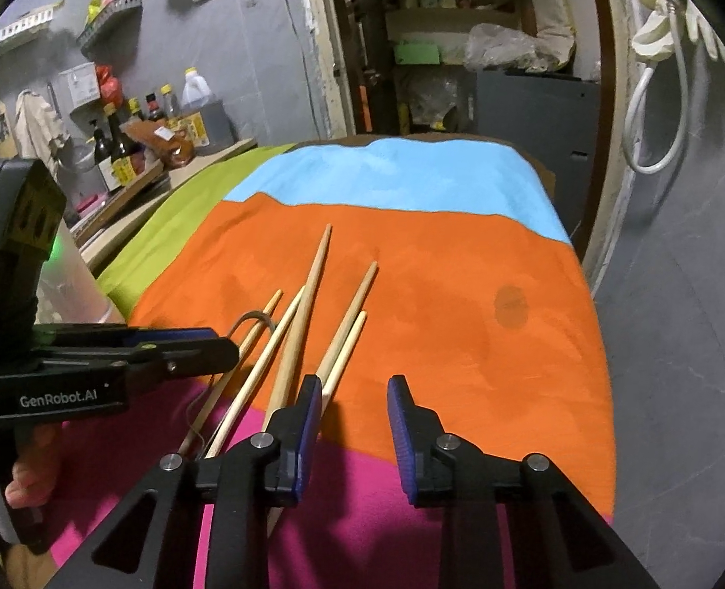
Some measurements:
direct distance the multicoloured cloth @ (452, 321)–the surface at (506, 318):
3.2 centimetres.
depth of the dark looped utensil @ (255, 315):
18.5 centimetres.
the surface at (476, 280) camera range:
18.1 centimetres.
range to the multicoloured cloth @ (452, 321):
16.3 centimetres.
less depth (the surface at (273, 523) vs the surface at (200, 242)):
The surface at (273, 523).
